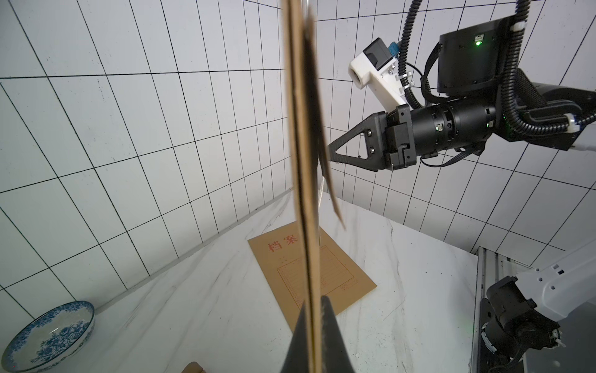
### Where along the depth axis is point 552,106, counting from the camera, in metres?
0.217 m.

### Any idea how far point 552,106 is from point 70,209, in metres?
0.769 m.

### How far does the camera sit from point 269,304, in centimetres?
49.5 cm.

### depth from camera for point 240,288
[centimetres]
52.4 cm.

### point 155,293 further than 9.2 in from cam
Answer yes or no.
Yes.

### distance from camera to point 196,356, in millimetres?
402 mm.

